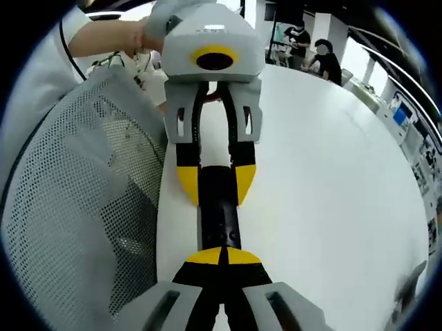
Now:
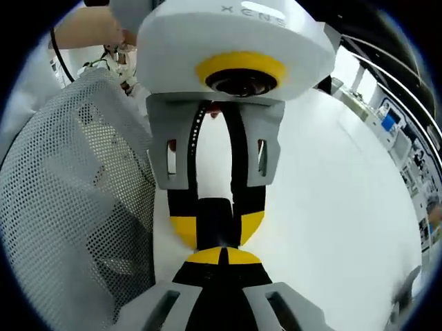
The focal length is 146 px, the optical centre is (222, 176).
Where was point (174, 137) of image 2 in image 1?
[183, 106]
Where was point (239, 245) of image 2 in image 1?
[238, 204]
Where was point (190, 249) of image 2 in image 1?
[191, 205]
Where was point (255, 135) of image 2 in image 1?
[241, 103]
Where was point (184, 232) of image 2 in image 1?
[187, 186]
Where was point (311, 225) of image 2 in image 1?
[307, 194]
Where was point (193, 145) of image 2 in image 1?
[195, 112]
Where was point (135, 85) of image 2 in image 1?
[145, 81]
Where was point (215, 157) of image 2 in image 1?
[220, 134]
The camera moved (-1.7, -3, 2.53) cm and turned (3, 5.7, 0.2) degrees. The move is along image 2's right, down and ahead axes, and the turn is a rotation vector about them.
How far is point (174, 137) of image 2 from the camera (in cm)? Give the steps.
Match in image 1: (183, 106)
Lens distortion: too large to triangulate
Depth by eye ≈ 8.6 cm
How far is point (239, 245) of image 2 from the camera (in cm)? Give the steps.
Match in image 1: (238, 204)
Lens distortion: too large to triangulate
Depth by eye ≈ 13.3 cm
